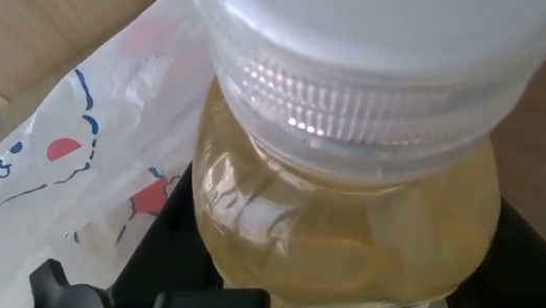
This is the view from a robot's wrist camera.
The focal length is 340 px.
Could you check if the spot at (56,49) is closer to the camera than 700mm?
(1) No (2) Yes
Answer: 2
Which is closer to the camera if you compare the spot at (524,189) and the spot at (15,62)?
(1) the spot at (524,189) (2) the spot at (15,62)
Answer: 1
What's the camera depth reading for the spot at (62,27)?
(1) 297mm (2) 187mm (3) 470mm (4) 745mm
Answer: 3
